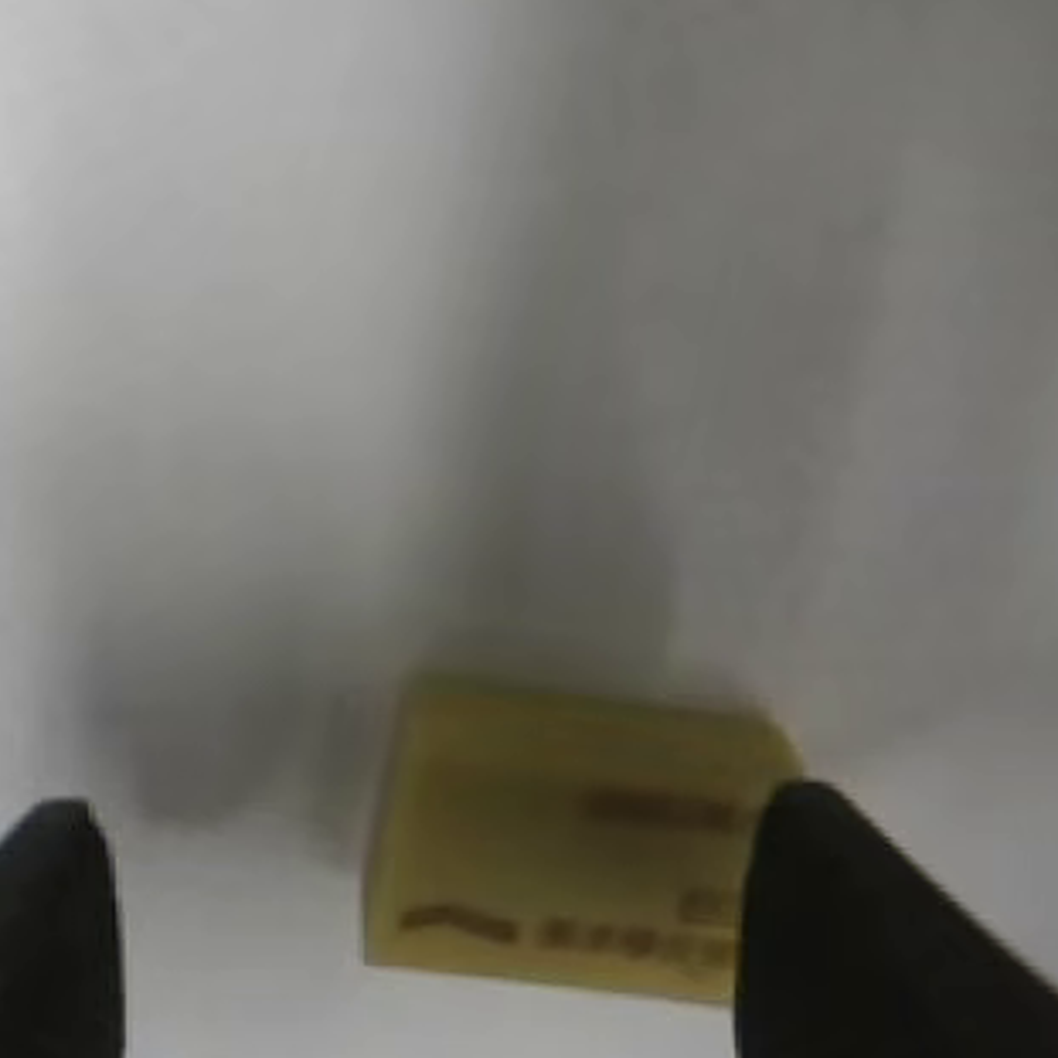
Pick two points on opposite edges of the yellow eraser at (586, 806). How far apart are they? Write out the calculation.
True size ≈ 2.2 cm
Edges: (565, 983), (599, 703)
Apparent size = √((599 − 565)² + (983 − 703)²) = 282 px
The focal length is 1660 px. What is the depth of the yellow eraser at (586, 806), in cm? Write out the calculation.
Distance from the camera = focal length × true size / apparent size = 1660 × 2.2 / 282 = 13.0 cm
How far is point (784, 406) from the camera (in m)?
0.119
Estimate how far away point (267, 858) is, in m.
0.132
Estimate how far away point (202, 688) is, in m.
0.125
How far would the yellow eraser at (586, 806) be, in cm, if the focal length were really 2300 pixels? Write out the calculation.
Distance from the camera = focal length × true size / apparent size = 2300 × 2.2 / 282 = 17.9 cm
